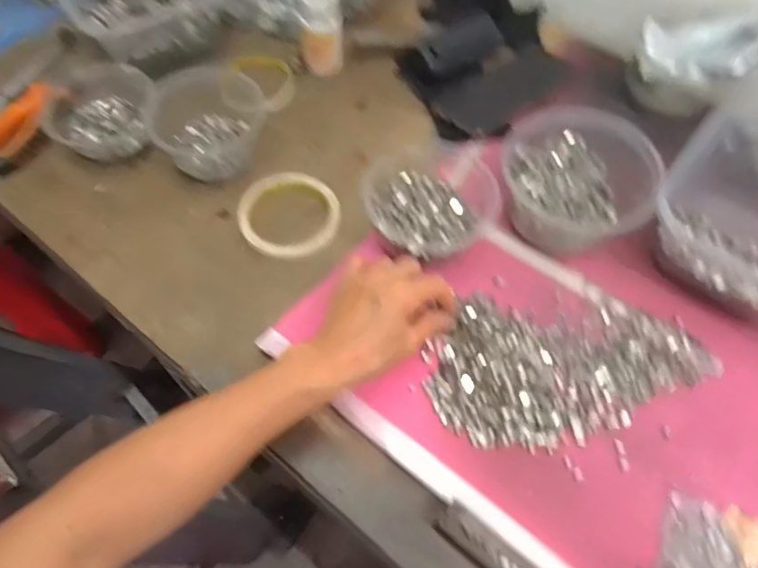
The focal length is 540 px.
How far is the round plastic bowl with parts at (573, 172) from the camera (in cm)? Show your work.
Edge pixels: (501, 174), (665, 174)
Physical size ~ 14.9 cm
Size in pixels = 665 - 501 = 164 px
Depth = focal length * physical size / size in pixels = 540 * 14.9 / 164 = 49.1 cm
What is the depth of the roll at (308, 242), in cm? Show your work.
Edge pixels: (235, 215), (341, 215)
Physical size ~ 10.5 cm
Size in pixels = 341 - 235 = 106 px
Depth = focal length * physical size / size in pixels = 540 * 10.5 / 106 = 53.5 cm
